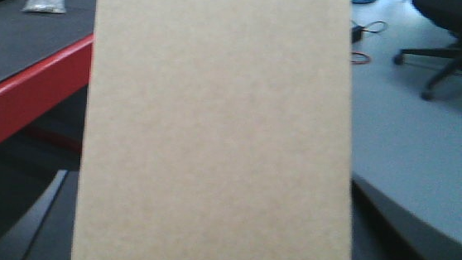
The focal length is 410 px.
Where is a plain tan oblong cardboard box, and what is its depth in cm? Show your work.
Pixel: (213, 107)
Edge pixels: (88, 97), (350, 97)
Size in pixels = 350 − 88 = 262 px
True size ≈ 5.0 cm
Distance = focal length × true size ÷ size in pixels = 410 × 5.0 ÷ 262 = 7.8 cm
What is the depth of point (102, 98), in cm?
8.0
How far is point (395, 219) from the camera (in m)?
0.081
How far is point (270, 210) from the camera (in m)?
0.075
